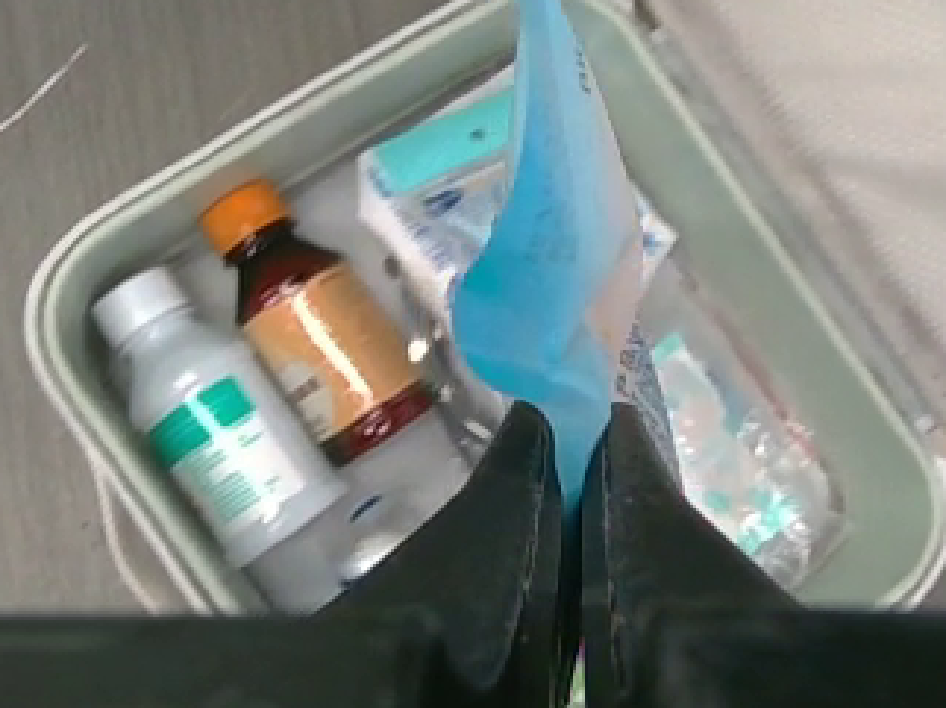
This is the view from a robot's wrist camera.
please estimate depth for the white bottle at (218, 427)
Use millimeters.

370

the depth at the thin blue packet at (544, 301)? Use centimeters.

12.2

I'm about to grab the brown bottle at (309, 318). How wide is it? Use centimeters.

4.3

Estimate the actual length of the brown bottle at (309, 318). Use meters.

0.099

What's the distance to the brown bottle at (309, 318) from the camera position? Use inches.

15.2

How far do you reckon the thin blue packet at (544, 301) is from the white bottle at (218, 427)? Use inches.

10.9

